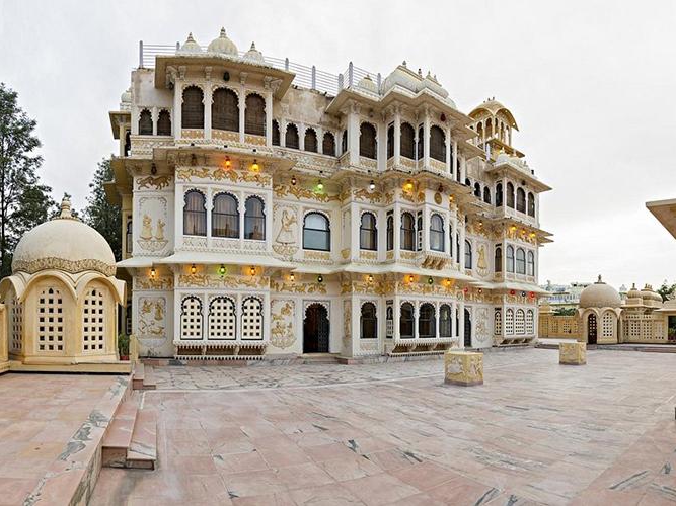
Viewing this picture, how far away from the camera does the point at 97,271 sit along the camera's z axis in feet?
34.7

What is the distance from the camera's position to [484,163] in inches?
936

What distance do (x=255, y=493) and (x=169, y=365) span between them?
35.1 feet

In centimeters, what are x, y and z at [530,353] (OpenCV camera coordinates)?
(922, 482, 2127)

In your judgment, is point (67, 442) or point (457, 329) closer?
point (67, 442)

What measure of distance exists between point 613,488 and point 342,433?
335 centimetres

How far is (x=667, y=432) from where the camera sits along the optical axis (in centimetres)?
660

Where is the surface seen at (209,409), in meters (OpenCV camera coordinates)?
(-2.31, 2.81, 7.88)

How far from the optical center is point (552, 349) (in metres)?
24.3

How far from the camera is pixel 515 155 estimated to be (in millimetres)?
26412

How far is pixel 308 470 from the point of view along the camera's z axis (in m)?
4.93

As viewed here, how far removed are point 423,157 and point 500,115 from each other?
1136 centimetres

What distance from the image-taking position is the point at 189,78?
14.9 meters

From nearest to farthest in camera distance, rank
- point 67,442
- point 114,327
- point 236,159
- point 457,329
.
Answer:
point 67,442
point 114,327
point 236,159
point 457,329

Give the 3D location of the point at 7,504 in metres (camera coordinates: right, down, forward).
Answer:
(-2.35, 1.79, 3.10)

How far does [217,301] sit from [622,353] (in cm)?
2035

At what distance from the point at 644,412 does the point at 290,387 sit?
7.09 meters

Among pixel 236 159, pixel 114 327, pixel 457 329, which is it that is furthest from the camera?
pixel 457 329

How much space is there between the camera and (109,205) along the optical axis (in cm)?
2387

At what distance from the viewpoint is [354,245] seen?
16558 millimetres

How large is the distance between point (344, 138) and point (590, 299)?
19563mm

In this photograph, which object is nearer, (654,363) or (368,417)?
(368,417)

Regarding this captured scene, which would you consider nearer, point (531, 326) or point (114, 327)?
point (114, 327)
